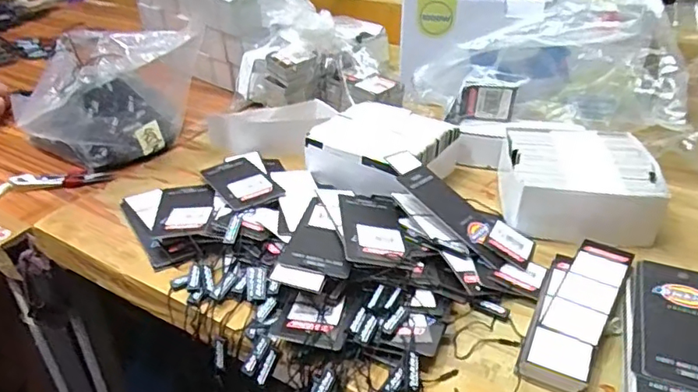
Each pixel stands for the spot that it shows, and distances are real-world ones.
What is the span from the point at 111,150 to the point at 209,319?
264 millimetres

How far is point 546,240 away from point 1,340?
40.36 inches

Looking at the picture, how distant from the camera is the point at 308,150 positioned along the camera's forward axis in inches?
21.30

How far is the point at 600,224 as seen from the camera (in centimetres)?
46.4

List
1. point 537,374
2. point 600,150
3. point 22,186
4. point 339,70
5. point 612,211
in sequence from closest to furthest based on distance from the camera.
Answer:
point 537,374, point 612,211, point 600,150, point 22,186, point 339,70

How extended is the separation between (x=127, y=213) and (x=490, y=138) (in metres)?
0.362

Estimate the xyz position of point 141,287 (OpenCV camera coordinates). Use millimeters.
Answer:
(-163, 72, 436)

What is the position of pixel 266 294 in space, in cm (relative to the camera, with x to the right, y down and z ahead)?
(-6.0, 7.1, 40.8)

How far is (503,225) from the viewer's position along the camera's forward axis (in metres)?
0.478

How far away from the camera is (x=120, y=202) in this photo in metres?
0.520

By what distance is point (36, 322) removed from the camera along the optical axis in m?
0.541

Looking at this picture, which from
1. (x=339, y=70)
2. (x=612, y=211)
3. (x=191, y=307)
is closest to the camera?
(x=191, y=307)

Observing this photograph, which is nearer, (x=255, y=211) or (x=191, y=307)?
(x=191, y=307)

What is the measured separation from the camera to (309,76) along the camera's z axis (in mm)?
640

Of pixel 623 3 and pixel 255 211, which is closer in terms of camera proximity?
pixel 255 211

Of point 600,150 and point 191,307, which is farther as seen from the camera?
point 600,150

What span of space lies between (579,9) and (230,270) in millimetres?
454

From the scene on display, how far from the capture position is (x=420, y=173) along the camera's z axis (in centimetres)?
48.9

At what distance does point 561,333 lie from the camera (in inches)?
14.43

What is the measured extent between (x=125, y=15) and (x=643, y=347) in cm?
123.8

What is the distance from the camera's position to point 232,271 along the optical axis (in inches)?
16.86

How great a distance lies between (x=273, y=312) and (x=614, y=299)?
0.787ft

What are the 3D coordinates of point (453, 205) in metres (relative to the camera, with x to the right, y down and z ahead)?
(0.087, 0.008, 0.472)
